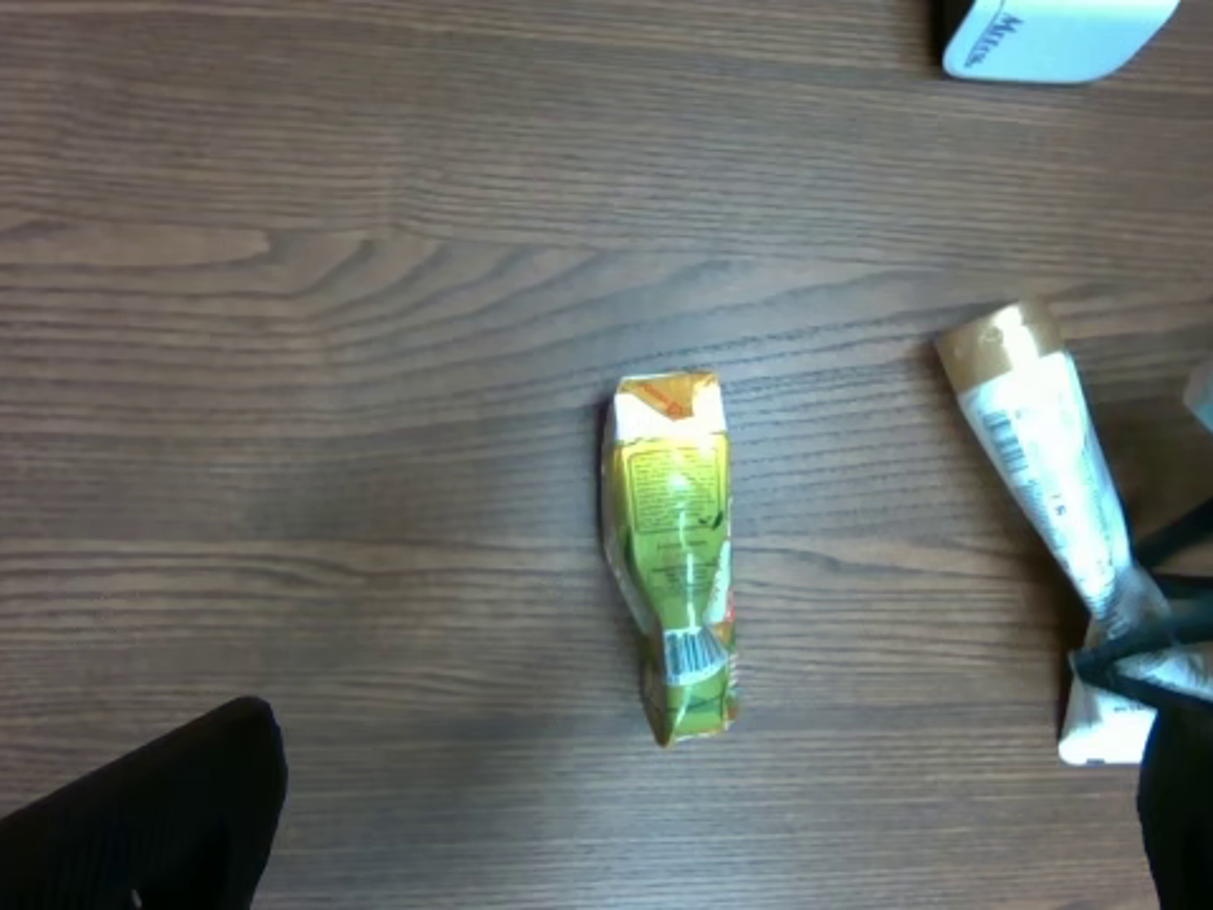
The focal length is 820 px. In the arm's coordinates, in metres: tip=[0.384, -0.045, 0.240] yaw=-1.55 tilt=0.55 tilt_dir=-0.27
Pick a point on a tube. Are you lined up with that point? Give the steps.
Tube: at (1007, 357)
Where the gripper would land: (595, 580)
Gap right in the picture ≈ 0.158 m
Gap up in the picture ≈ 0.091 m
Picture right, in the arm's axes = (cos(yaw), sin(yaw)) = (cos(-1.55), sin(-1.55)) = (0.021, -1.000)
Picture up, in the arm's axes = (-sin(yaw), cos(yaw)) = (1.000, 0.021)
Move = gap right * picture right + gap up * picture up = 0.158 * (0.021, -1.000) + 0.091 * (1.000, 0.021) = (0.094, -0.156) m
Target = tip + move = (0.384, -0.045) + (0.094, -0.156) = (0.478, -0.201) m
Distance to move = sqrt(0.094^2 + (-0.156)^2) = 0.182 m
Lined up (within 0.02 m)? 0.182 >= 0.02, so no
